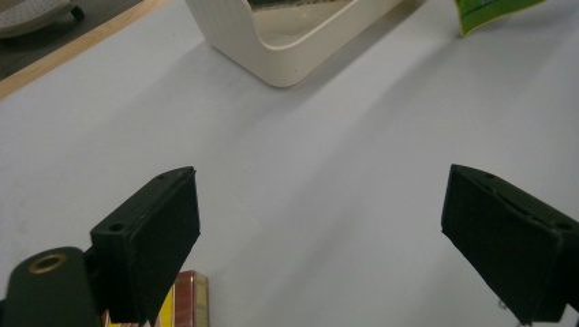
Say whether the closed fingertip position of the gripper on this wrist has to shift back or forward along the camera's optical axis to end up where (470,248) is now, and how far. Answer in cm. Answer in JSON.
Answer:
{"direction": "back", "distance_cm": 2.8}

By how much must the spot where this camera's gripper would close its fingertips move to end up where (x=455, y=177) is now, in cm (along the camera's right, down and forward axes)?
(4.0, -0.3, -2.5)

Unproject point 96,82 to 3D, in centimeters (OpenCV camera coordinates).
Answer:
(-19.5, -8.2, 29.5)

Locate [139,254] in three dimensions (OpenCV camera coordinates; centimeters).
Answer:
(-3.2, 2.0, 6.3)

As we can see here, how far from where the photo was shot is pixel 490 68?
253mm

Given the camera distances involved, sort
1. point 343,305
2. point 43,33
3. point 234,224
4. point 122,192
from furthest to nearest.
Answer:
point 43,33 > point 122,192 > point 234,224 > point 343,305

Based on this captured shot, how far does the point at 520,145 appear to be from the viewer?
21.2 cm

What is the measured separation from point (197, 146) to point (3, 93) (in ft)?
0.87

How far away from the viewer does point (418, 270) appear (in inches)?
6.94

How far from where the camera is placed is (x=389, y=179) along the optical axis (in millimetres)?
209

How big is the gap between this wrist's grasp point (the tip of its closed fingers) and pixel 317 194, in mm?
97

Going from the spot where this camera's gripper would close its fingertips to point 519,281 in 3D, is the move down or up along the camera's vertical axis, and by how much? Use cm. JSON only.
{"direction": "down", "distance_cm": 2.0}

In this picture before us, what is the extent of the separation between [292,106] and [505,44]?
0.665ft

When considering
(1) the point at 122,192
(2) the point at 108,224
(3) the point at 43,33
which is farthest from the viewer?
(3) the point at 43,33

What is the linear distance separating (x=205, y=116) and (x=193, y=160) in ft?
0.15

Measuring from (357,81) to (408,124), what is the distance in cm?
6.2

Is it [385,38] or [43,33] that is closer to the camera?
[385,38]

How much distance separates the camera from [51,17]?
137.8 cm

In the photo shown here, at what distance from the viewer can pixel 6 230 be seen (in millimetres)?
218

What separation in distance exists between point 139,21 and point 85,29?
144.3 centimetres

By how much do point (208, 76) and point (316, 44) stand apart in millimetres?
111

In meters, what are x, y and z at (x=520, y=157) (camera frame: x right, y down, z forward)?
(0.163, -0.004, 0.207)

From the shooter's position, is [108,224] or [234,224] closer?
[108,224]

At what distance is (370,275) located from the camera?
0.582 feet

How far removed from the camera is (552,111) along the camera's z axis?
22.4 cm

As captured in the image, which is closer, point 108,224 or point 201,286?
point 108,224

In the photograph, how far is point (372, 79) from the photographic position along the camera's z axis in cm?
26.0
